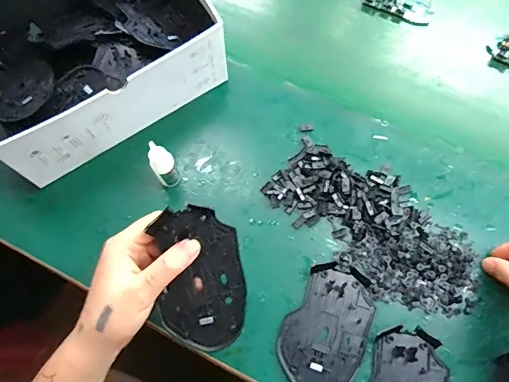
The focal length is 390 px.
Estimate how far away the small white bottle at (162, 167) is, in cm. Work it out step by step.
Opposite edges: (151, 140), (174, 186)
Actual size: about 5.0 cm
Size in pixels = sqrt((174 - 151)^2 + (186 - 140)^2) = 51 px
Depth = focal length * actual size / size in pixels = 390 * 5.0 / 51 = 38.2 cm
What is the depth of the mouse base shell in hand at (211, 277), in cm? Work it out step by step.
Opposite edges: (188, 204), (211, 352)
Actual size: about 12.2 cm
Size in pixels = sqrt((211 - 188)^2 + (352 - 204)^2) = 150 px
Depth = focal length * actual size / size in pixels = 390 * 12.2 / 150 = 31.7 cm
